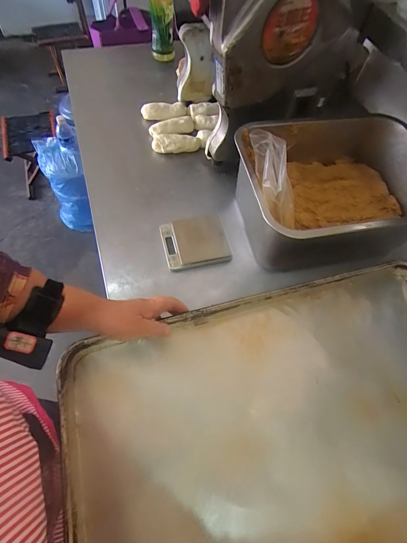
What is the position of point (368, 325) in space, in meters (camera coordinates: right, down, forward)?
(0.272, 0.089, 0.483)

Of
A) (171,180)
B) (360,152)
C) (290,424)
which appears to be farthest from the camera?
(171,180)

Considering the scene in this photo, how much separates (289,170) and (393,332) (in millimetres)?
357

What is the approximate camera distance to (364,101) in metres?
0.88

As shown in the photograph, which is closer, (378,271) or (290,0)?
(290,0)

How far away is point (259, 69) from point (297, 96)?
12.3 cm

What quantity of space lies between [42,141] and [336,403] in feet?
4.45

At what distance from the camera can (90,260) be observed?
56.81 inches

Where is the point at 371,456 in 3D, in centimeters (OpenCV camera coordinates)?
(22.1, 24.2, 38.6)

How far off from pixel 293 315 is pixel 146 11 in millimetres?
1062

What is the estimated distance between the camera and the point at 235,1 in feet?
1.38

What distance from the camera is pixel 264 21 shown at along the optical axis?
0.45m

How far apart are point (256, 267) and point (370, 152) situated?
1.208 ft

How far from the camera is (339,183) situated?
2.051 ft

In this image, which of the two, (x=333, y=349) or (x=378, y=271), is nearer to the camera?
(x=333, y=349)

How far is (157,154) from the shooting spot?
70.5 cm

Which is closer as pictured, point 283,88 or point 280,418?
point 280,418

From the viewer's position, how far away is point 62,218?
58.17 inches

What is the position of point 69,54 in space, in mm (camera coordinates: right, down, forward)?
(-402, -651, 880)

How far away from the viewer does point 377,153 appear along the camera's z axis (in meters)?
0.63

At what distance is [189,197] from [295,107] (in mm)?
310

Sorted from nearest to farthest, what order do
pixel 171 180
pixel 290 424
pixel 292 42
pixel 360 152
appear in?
pixel 290 424 → pixel 292 42 → pixel 360 152 → pixel 171 180

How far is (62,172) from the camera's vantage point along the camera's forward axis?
4.024 feet
